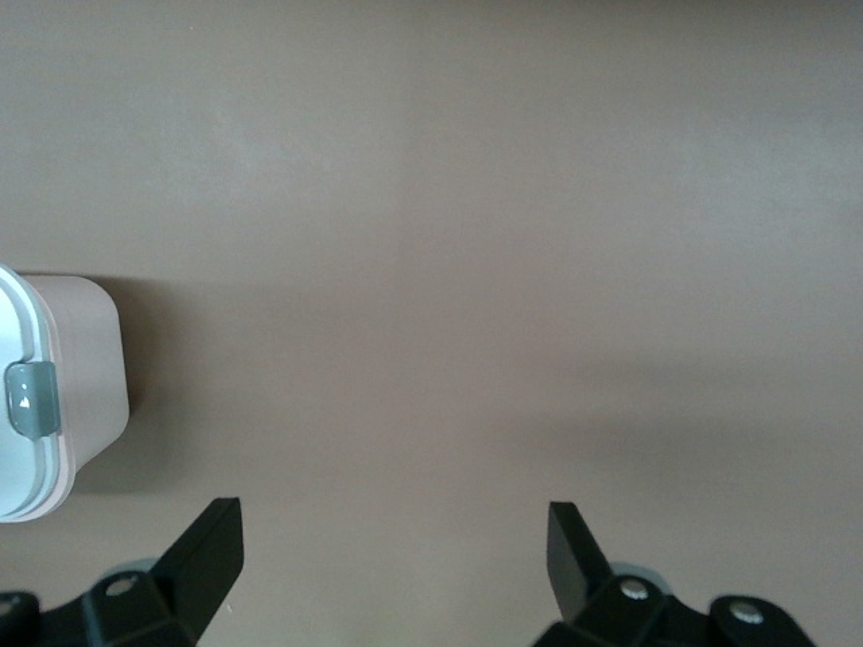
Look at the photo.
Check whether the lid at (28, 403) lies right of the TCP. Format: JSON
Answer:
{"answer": false}
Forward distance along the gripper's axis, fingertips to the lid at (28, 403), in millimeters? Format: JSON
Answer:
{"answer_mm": 270}
